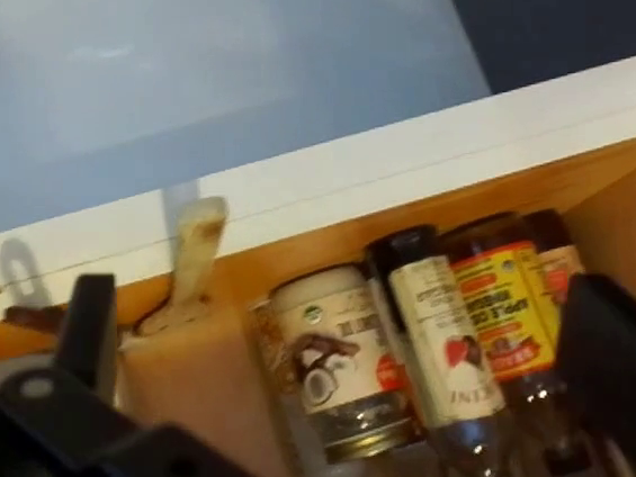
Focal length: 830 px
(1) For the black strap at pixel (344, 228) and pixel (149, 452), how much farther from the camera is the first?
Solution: No black strap in view, so I can't say.
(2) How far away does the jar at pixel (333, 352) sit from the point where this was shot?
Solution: 24.4 inches
